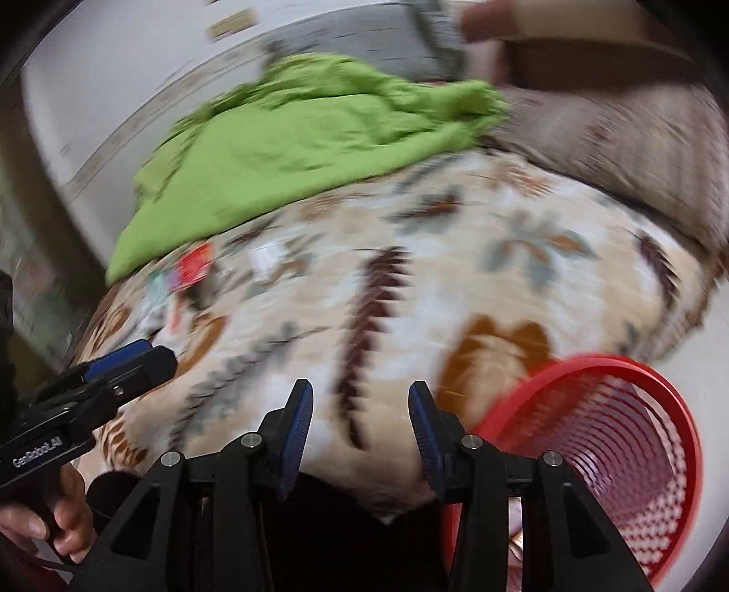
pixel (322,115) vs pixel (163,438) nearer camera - Pixel (163,438).
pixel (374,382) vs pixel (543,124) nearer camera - Pixel (374,382).
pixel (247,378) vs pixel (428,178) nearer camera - Pixel (247,378).
